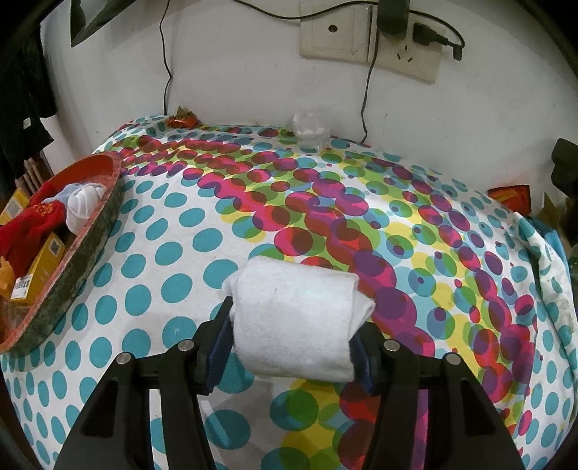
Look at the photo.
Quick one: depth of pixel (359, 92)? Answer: Somewhere near 218 mm.
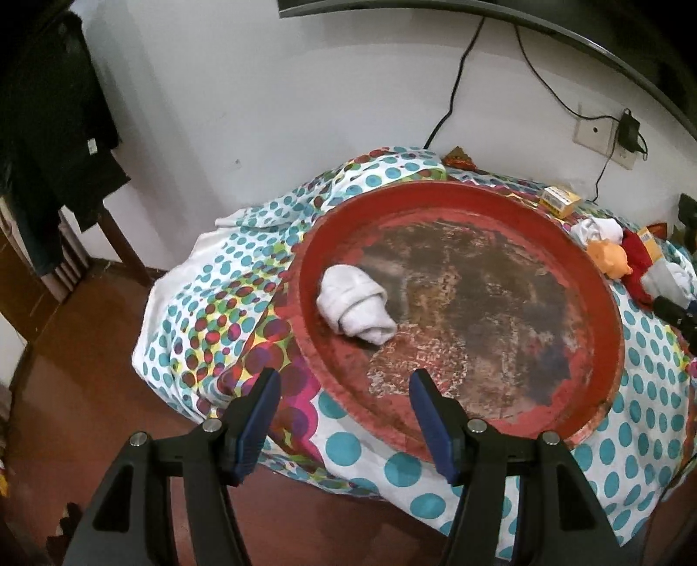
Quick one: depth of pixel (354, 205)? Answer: Somewhere near 286 mm.
